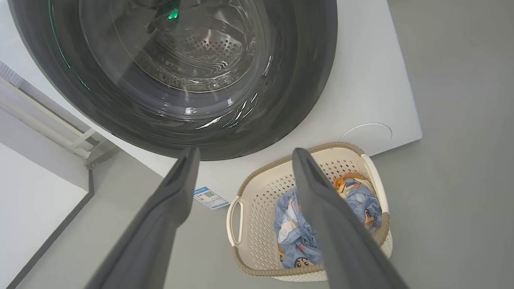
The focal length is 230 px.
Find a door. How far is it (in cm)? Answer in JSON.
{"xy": [315, 40], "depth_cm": 32.0}
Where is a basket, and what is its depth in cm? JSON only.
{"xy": [243, 250], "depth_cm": 47.9}
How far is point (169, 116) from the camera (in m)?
0.497
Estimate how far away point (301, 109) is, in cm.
40.3
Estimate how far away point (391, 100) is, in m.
0.441
